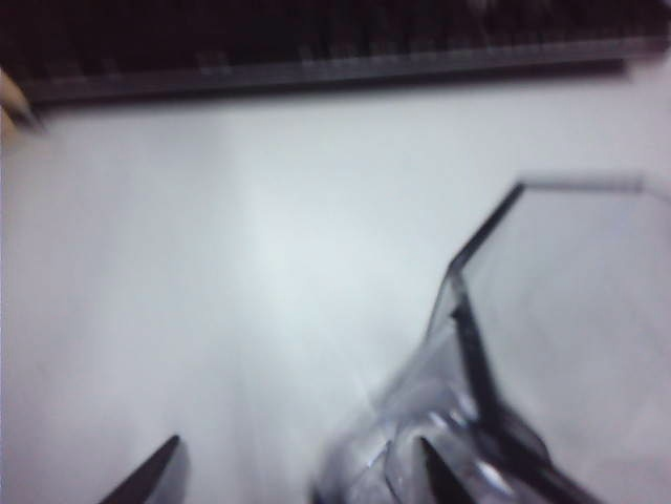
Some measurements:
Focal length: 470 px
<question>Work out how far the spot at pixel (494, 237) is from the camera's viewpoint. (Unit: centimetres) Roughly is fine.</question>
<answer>23 cm</answer>
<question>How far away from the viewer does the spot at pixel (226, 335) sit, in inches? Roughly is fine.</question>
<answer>7 in</answer>
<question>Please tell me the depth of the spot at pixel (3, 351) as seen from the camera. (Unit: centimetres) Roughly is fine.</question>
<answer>17 cm</answer>
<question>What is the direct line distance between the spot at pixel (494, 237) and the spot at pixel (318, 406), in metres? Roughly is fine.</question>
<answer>0.12 m</answer>
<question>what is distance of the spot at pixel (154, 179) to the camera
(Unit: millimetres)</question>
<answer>232 mm</answer>
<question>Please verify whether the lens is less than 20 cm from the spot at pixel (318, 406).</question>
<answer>yes</answer>
